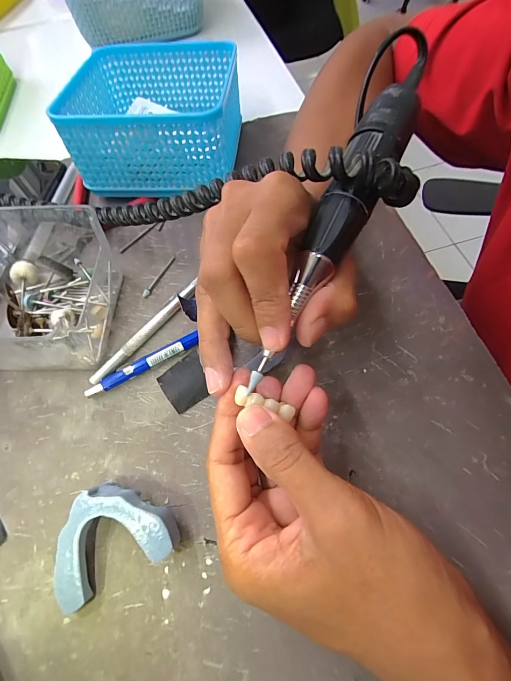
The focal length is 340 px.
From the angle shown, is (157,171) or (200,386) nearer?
(200,386)

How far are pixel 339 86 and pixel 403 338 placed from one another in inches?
8.38

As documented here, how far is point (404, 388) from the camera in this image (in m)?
0.217

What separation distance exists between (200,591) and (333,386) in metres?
0.135

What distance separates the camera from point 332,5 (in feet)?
3.473

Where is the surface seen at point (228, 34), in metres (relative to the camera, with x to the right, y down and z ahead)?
(-0.034, -0.393, 0.435)

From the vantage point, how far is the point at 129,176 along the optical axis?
0.275 m

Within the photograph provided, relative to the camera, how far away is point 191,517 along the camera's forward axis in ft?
0.626

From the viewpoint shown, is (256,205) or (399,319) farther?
(399,319)

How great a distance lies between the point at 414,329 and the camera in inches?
9.22

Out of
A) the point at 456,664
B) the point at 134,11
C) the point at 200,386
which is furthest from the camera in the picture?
the point at 134,11

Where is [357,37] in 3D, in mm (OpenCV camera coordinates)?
(88, -263, 294)

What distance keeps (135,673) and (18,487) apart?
11.7 cm

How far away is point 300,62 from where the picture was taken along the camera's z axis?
105.4cm

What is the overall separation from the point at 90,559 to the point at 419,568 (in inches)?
6.58

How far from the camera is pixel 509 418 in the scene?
8.08 inches

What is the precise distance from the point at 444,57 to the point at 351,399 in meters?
0.281

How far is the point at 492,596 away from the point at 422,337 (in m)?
0.144

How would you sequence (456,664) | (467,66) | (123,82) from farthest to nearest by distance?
1. (123,82)
2. (467,66)
3. (456,664)

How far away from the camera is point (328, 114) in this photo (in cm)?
27.2

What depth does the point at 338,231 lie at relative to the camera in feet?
0.516

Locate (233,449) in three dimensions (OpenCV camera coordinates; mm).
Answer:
(-10, 50, 154)

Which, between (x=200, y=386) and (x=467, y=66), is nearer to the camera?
(x=200, y=386)
